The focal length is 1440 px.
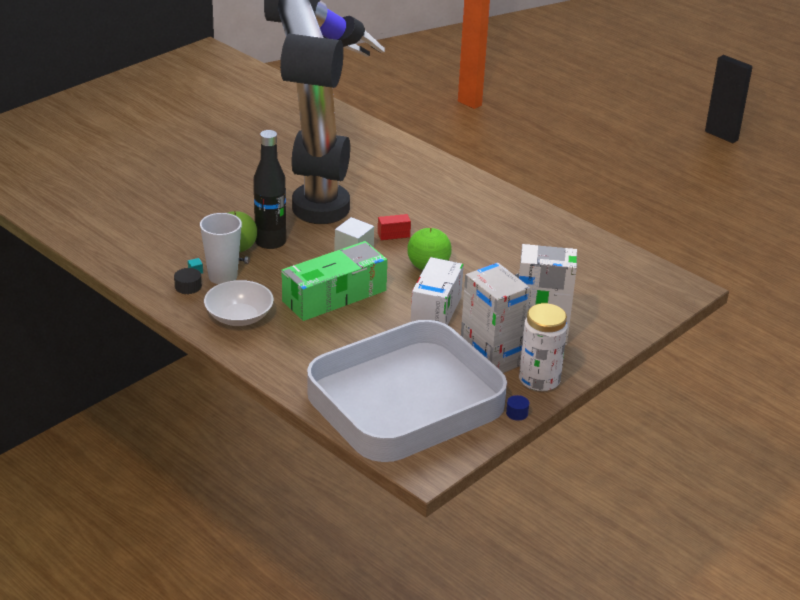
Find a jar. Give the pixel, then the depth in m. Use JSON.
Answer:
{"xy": [543, 347], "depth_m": 2.344}

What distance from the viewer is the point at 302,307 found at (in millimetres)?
2527

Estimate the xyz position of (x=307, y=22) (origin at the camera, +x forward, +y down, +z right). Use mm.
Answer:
(2690, -519, -173)

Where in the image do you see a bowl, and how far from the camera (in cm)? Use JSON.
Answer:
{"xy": [238, 302], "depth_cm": 257.3}

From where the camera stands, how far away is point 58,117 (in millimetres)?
3126

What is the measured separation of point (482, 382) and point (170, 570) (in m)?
1.184

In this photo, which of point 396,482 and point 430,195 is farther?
point 430,195

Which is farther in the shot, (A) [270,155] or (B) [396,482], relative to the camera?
(A) [270,155]

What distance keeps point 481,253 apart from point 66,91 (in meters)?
1.094

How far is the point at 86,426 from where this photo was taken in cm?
367.1

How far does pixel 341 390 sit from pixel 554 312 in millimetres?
374

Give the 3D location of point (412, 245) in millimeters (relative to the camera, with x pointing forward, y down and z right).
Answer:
(2652, -101, 23)

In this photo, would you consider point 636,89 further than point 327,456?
Yes

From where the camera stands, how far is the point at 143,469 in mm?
3546

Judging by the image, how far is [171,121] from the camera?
3129mm

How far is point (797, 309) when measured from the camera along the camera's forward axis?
4211mm

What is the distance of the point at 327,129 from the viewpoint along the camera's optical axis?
8.827 feet

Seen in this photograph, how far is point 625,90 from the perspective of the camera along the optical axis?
5.338 metres

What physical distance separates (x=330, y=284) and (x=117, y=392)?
4.670 feet
